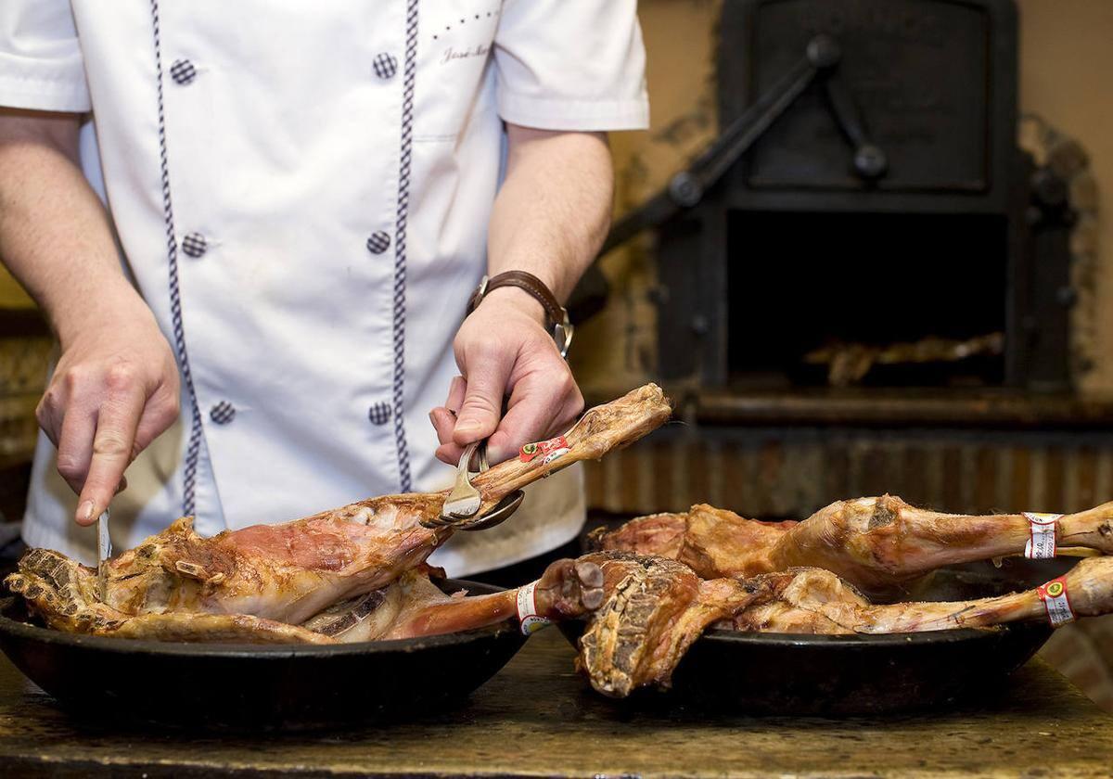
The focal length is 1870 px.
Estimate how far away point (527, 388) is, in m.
1.349
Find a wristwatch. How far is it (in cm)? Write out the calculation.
Location: (536, 294)
Edge pixels: (484, 276), (573, 328)
Apparent size = sqrt((573 - 484)^2 + (328 - 276)^2) = 103 px
Real size ≈ 8.2 cm
Distance = focal length * real size / apparent size = 1870 * 8.2 / 103 = 148.9 cm
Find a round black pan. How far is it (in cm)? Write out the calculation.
Location: (859, 657)
Edge pixels: (633, 697), (1046, 631)
Apparent size = sqrt((1046 - 633)^2 + (697 - 631)^2) = 418 px
Real size ≈ 25.8 cm
Distance = focal length * real size / apparent size = 1870 * 25.8 / 418 = 115.4 cm
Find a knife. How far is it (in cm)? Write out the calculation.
Location: (102, 555)
Edge pixels: (102, 602), (105, 508)
Apparent size = sqrt((105 - 102)^2 + (602 - 508)^2) = 94 px
Real size ≈ 6.5 cm
Distance = focal length * real size / apparent size = 1870 * 6.5 / 94 = 129.3 cm
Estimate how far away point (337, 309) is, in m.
1.575
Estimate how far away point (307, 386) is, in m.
1.567
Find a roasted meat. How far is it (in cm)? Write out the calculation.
Location: (305, 544)
Edge pixels: (46, 619), (666, 415)
Apparent size = sqrt((666 - 46)^2 + (619 - 415)^2) = 653 px
Real size ≈ 43.7 cm
Distance = focal length * real size / apparent size = 1870 * 43.7 / 653 = 125.1 cm
